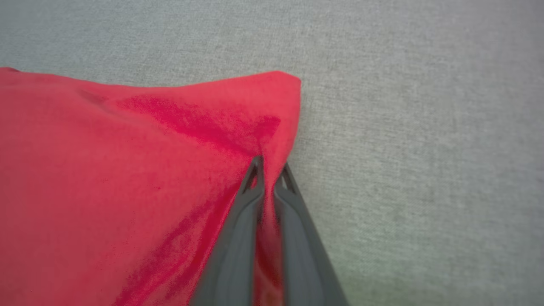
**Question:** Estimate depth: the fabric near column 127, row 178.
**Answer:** The depth is 11.0 cm.

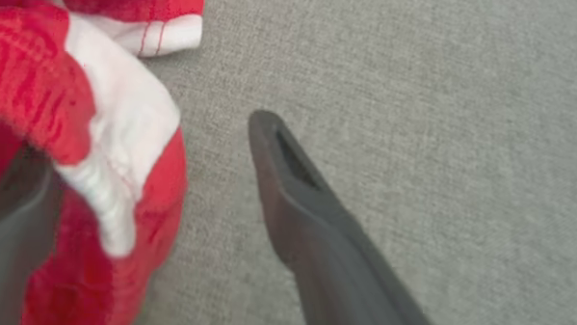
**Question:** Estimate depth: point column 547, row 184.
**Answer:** The depth is 16.5 cm.

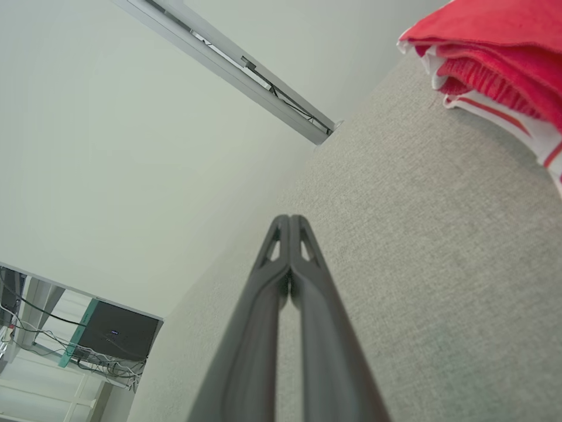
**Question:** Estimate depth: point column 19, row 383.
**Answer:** The depth is 222.3 cm.

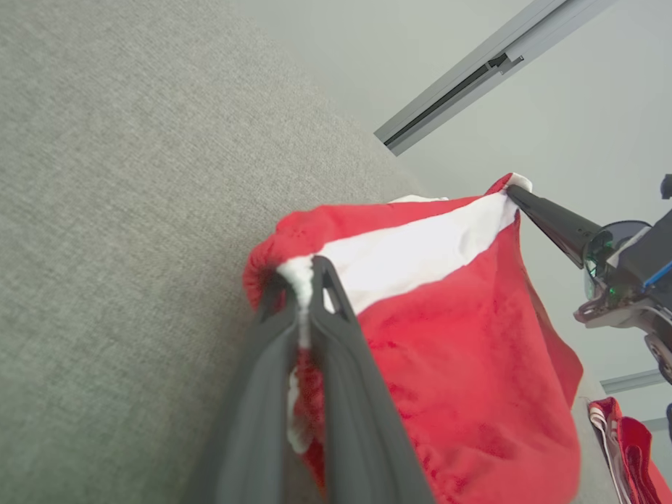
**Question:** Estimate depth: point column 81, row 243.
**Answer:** The depth is 10.4 cm.

